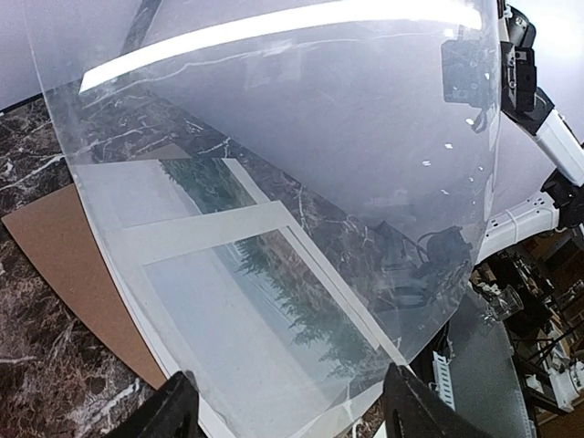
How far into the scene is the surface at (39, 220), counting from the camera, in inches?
Depth: 10.0 in.

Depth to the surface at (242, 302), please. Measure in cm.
Maybe 34.1 cm.

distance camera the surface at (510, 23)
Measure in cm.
It's roughly 24.3 cm from the lens.

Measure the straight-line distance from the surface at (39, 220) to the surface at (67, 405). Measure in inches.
It's about 7.3 in.

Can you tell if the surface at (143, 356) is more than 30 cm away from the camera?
no

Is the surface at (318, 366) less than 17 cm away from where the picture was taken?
no

